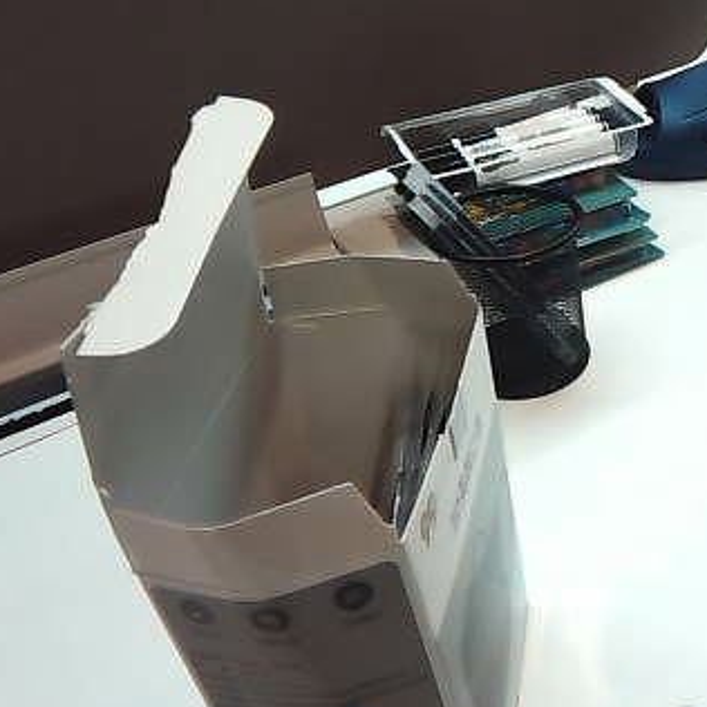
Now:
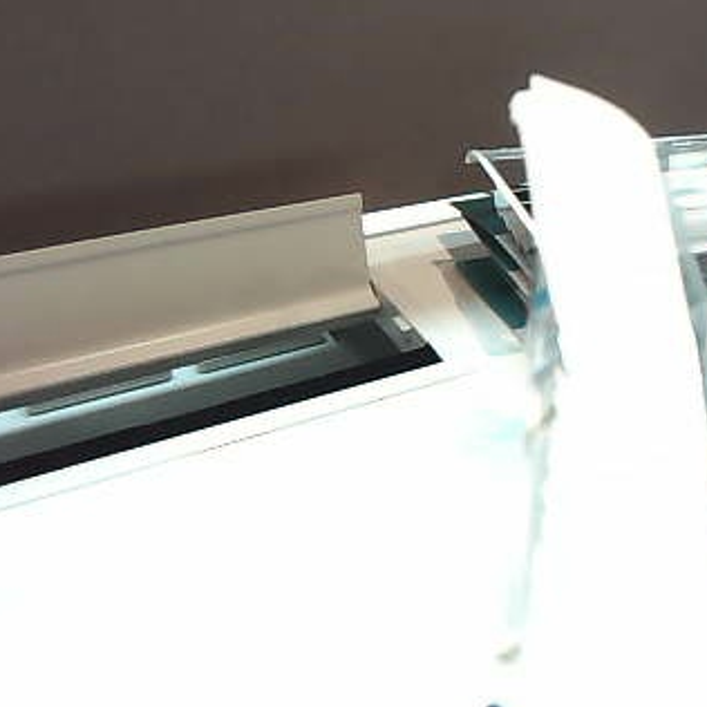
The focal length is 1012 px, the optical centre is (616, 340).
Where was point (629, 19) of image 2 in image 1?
[506, 0]
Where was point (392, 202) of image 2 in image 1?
[342, 176]
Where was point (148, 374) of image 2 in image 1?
hidden
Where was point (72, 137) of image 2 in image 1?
[89, 164]
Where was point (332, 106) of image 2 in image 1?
[277, 110]
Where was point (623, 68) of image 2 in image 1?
[510, 40]
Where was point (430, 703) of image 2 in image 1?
hidden
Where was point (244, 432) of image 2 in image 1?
hidden
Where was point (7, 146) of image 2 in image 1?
[45, 177]
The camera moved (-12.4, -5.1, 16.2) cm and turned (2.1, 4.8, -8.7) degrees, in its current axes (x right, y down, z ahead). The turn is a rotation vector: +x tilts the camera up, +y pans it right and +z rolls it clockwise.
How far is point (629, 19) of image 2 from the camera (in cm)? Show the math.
Same point in image 1: (506, 0)
Lens distortion: small
Corrected for the turn = (506, 0) rotated by (-2.1, -4.8, 8.7) degrees = (472, 18)
Shift in x = 472 − 629 = -157 px
Pixels from centre = 472 − 616 = -144 px
Depth = (focal length × move right − pixels from centre × move ahead) ÷ shift = (1012 × (-12.4) − (-144) × 16.2) ÷ (-157) = (-12548.8 − (-2332.8)) ÷ (-157) = -10216 ÷ (-157) = 65.1 cm
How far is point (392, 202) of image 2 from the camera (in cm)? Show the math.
Same point in image 1: (342, 176)
Lens distortion: small
Corrected for the turn = (342, 176) rotated by (-2.1, -4.8, 8.7) degrees = (277, 163)
Shift in x = 277 − 392 = -115 px
Pixels from centre = 277 − 616 = -339 px
Depth = (focal length × move right − pixels from centre × move ahead) ÷ shift = (1012 × (-12.4) − (-339) × 16.2) ÷ (-115) = (-12548.8 − (-5491.8)) ÷ (-115) = -7057 ÷ (-115) = 61.4 cm
